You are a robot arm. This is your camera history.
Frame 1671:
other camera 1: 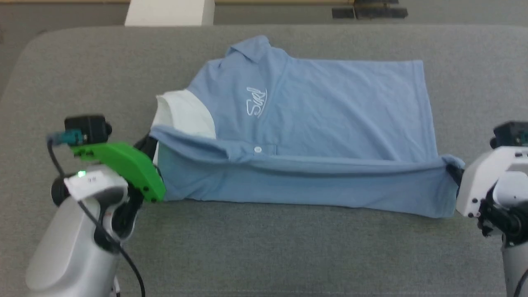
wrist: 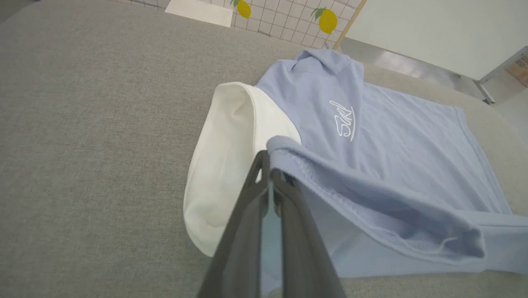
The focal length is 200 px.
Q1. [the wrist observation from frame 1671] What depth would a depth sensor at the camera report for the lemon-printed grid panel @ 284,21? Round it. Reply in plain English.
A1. Its depth is about 32 in.

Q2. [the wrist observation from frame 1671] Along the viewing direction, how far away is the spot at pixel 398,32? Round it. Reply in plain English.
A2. I'd estimate 41 in.

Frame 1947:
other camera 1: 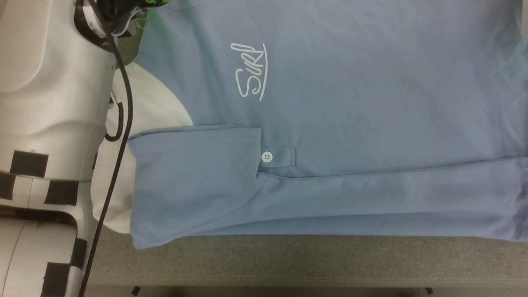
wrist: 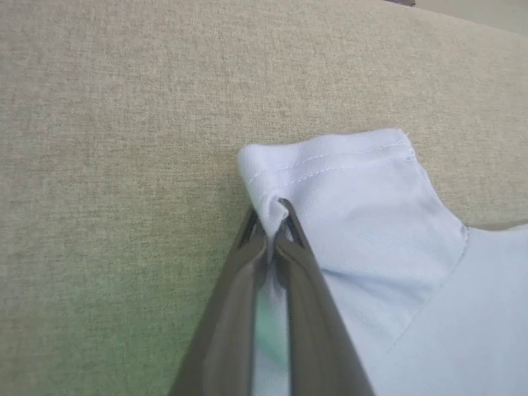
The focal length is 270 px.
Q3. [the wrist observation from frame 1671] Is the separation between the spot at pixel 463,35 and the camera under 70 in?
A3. Yes

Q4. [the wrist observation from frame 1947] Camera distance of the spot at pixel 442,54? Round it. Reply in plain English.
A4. Its depth is about 6 in.

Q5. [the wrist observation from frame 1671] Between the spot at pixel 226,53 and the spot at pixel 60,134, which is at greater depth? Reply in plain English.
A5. It would be the spot at pixel 226,53.

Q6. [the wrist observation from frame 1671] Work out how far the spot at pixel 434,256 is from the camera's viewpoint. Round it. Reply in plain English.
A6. About 8 in.

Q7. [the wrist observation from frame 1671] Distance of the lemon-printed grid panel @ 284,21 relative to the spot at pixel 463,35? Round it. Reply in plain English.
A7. ~40 in

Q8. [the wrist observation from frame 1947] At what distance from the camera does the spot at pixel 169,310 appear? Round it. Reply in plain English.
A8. I'd say 4 in.

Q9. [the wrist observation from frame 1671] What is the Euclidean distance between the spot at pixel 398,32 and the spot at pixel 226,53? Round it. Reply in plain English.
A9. My estimate is 45 in.

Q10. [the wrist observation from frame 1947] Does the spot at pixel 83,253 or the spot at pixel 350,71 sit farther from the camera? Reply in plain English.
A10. Looks like the spot at pixel 350,71.

